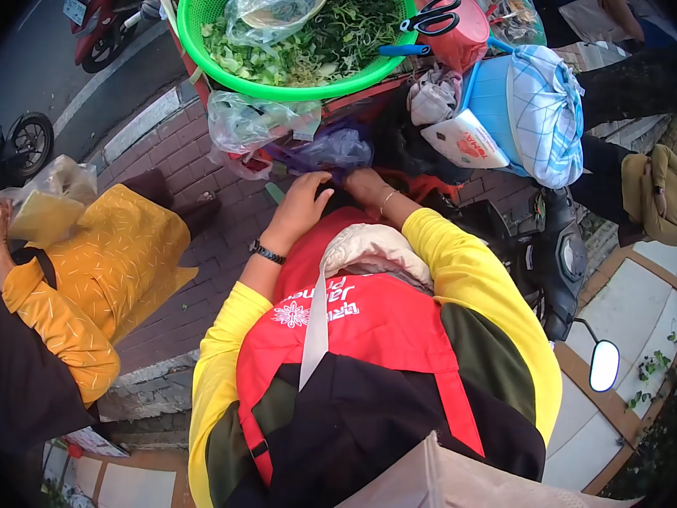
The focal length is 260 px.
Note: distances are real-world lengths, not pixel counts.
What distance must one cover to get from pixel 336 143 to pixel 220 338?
496 millimetres

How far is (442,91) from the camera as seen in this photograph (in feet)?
1.266

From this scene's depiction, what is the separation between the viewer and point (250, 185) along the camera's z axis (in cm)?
125.6

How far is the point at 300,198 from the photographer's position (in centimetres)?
41.0

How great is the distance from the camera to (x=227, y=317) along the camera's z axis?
372 mm

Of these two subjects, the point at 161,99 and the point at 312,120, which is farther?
the point at 161,99

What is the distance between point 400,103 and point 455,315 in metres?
0.412

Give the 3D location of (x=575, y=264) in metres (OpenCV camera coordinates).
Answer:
(0.600, 0.030, 0.450)

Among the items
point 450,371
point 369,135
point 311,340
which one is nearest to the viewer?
point 450,371

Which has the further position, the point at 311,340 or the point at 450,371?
the point at 311,340

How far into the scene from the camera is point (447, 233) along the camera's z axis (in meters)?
0.410

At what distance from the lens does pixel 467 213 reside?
94.9 centimetres

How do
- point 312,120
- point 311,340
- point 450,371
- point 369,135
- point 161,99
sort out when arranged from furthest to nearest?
point 161,99 → point 369,135 → point 312,120 → point 311,340 → point 450,371

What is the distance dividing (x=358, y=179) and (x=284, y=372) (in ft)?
1.409

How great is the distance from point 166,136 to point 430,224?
1332mm

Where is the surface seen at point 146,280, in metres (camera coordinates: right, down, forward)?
(-0.471, 0.066, 0.507)

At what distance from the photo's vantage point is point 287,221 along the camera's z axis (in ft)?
1.325

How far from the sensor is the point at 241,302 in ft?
1.238

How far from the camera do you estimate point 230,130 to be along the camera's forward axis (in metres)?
0.307

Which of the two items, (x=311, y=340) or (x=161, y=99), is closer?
(x=311, y=340)

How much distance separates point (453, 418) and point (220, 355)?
0.313 meters

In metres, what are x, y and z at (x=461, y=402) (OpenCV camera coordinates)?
(0.094, 0.115, 0.160)

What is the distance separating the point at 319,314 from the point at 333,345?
42mm
